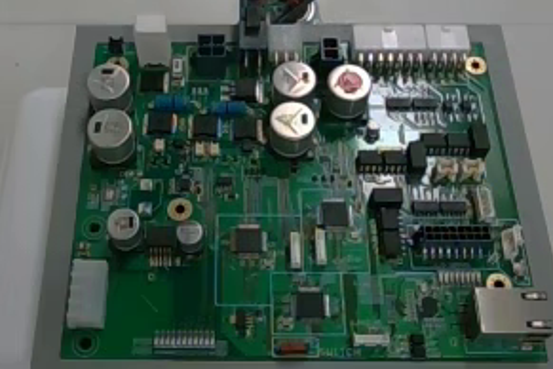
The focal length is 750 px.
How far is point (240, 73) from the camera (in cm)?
32.0
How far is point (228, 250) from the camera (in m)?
0.281
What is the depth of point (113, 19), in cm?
52.4
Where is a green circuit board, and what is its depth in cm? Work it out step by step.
Location: (365, 240)
Edge pixels: (78, 196), (514, 196)
Apparent size = 514 − 78 = 436 px
Physical size ≈ 16.8 cm
Depth = focal length × physical size / apparent size = 750 × 16.8 / 436 = 28.9 cm
